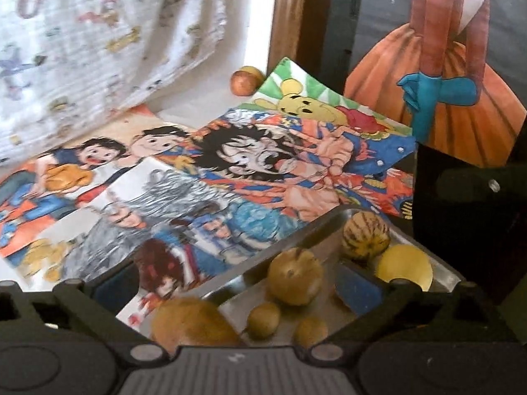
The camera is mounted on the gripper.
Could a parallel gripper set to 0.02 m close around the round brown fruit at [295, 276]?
Nope.

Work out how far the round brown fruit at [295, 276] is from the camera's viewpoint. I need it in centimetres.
~24.6 cm.

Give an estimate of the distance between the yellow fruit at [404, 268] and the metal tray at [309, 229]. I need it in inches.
~4.4 in.

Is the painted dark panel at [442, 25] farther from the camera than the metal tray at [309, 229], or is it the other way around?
The painted dark panel.

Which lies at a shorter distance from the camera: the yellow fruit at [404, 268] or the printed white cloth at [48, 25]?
The yellow fruit.

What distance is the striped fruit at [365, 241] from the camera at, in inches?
~11.3 in.

